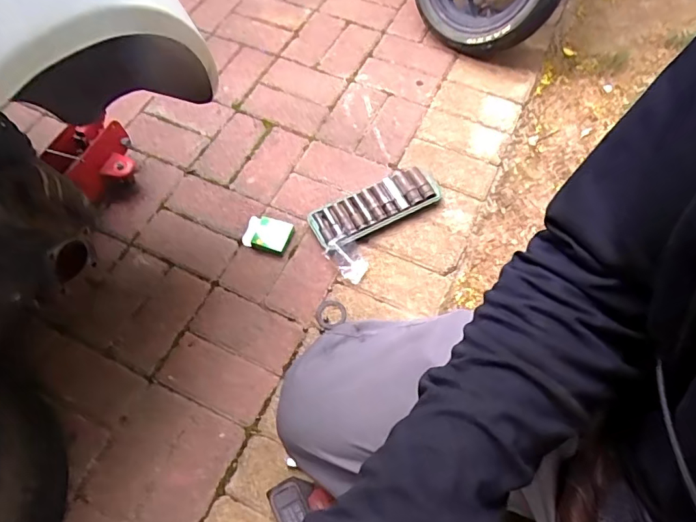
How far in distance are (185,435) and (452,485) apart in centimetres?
63.2

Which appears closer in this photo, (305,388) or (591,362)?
(591,362)

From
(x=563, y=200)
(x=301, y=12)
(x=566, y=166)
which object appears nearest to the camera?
(x=563, y=200)

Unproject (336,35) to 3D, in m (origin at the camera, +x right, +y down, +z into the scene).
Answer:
(-0.030, -0.576, 1.229)

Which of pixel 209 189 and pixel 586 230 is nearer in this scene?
pixel 586 230

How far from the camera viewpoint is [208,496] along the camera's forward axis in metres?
0.74

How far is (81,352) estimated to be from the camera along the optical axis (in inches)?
33.02

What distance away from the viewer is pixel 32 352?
2.714 ft

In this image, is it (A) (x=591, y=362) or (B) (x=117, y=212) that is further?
(B) (x=117, y=212)

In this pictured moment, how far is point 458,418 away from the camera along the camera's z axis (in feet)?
0.94

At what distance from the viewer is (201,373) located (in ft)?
2.71

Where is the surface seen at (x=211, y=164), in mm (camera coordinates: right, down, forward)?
(-292, -205, 1028)

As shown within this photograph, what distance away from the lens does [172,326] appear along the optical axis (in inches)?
33.95

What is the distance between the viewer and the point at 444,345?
495 mm

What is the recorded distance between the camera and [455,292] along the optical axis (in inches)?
35.77

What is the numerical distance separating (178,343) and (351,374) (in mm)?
438

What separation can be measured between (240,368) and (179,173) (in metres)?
0.45

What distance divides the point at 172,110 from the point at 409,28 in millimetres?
649

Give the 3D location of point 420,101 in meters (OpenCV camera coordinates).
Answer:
(0.172, -0.379, 1.145)

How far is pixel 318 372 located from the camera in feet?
1.79

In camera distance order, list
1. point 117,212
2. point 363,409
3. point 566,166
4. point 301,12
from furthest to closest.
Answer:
point 301,12
point 566,166
point 117,212
point 363,409

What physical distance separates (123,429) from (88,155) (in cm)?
50.7

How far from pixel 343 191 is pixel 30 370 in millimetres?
650
